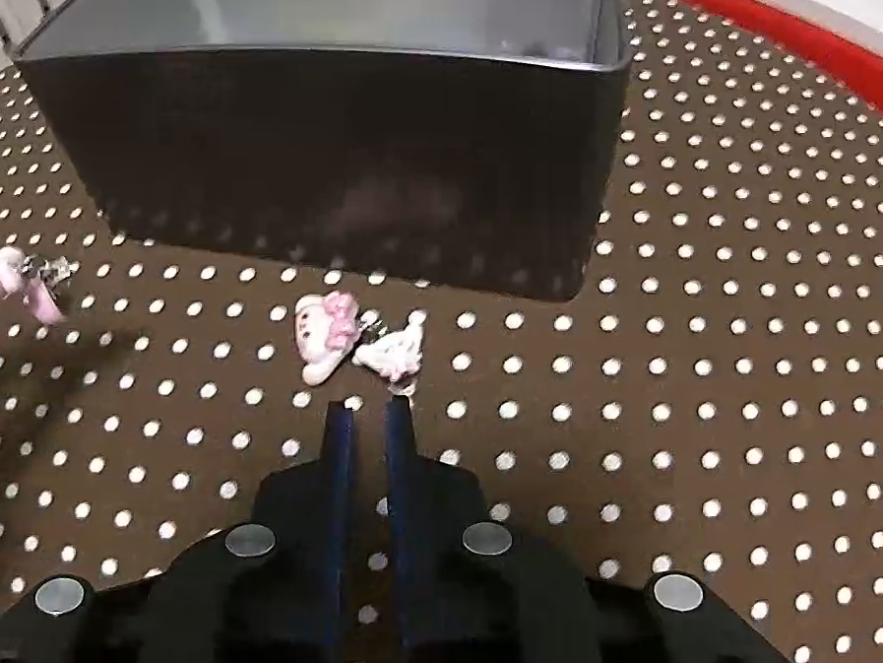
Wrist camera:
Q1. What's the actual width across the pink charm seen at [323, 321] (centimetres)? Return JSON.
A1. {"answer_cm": 1.5}

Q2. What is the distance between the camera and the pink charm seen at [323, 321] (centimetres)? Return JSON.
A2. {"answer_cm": 14.7}

